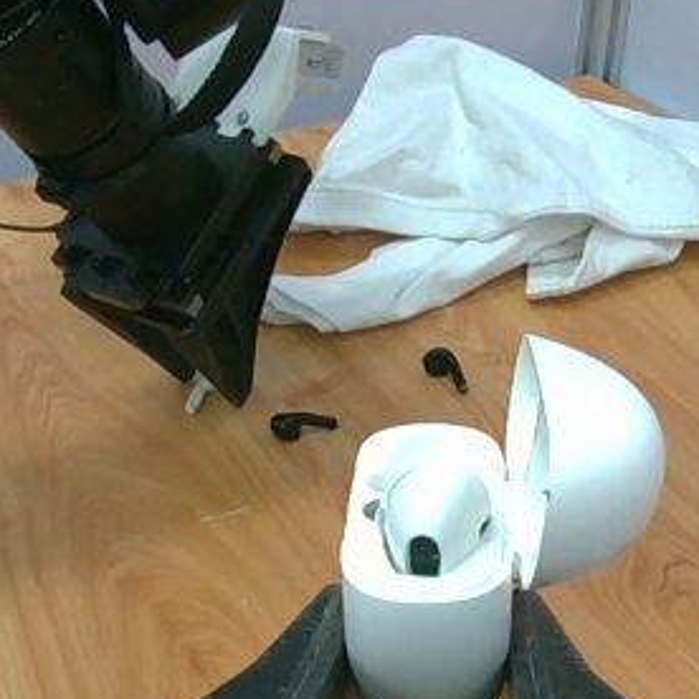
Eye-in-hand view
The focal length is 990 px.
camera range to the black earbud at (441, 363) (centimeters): 52
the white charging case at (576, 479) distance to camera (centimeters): 11
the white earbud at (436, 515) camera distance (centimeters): 11
